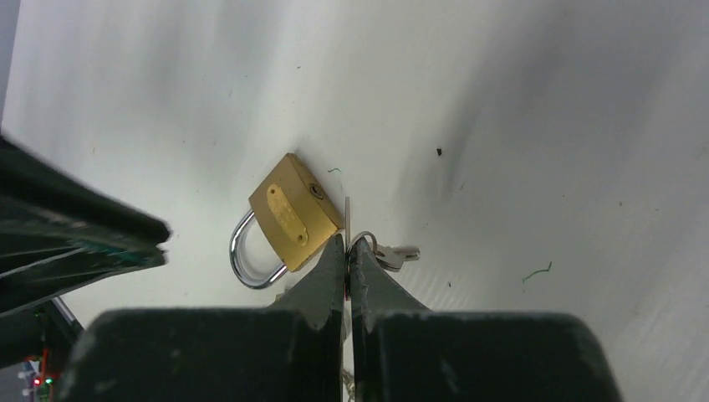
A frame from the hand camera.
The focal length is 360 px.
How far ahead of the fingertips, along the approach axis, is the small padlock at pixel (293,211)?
approx. 2.6 in

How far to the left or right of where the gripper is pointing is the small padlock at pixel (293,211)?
left by 1.5 in

